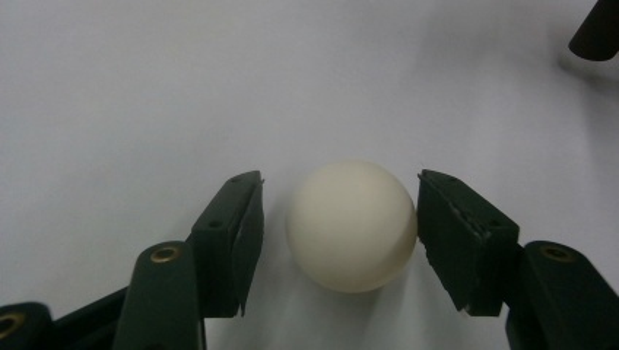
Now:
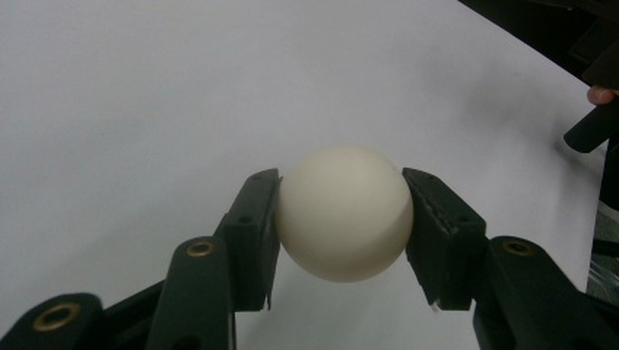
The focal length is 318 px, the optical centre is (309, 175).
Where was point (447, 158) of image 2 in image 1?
[406, 125]
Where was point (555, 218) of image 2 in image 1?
[590, 166]
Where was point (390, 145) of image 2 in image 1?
[314, 131]
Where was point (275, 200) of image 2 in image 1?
on the gripper
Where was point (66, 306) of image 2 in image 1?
on the gripper
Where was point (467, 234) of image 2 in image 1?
on the gripper
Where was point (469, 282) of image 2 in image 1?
on the gripper
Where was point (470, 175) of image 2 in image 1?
[447, 140]
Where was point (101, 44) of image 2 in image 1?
out of view
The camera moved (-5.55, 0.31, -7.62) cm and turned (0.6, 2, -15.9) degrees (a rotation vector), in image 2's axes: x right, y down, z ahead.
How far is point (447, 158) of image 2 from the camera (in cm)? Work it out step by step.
Match in image 1: (406, 125)
Lens distortion: small
With the camera's turn undone = (406, 125) rotated by (-0.6, -2, 15.9) degrees = (403, 155)
Parallax in x = 403 - 447 = -44 px
Pixels from centre = 403 - 309 = 94 px
Depth = (focal length × move right - pixels from centre × move ahead) / parallax = (318 × (-5.55) - 94 × (-7.62)) / (-44) = (-1764.9 - (-716.28)) / (-44) = -1048.62 / (-44) = 23.8 cm
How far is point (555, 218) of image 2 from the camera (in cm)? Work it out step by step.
Match in image 1: (590, 166)
Lens distortion: small
With the camera's turn undone = (590, 166) rotated by (-0.6, -2, 15.9) degrees = (563, 243)
Parallax in y = 243 - 218 = 25 px
Pixels from centre = 243 - 175 = 68 px
Depth = (focal length × move down - pixels from centre × move ahead) / parallax = (318 × 0.31 - 68 × (-7.62)) / 25 = (98.58 - (-518.16)) / 25 = 616.74 / 25 = 24.7 cm
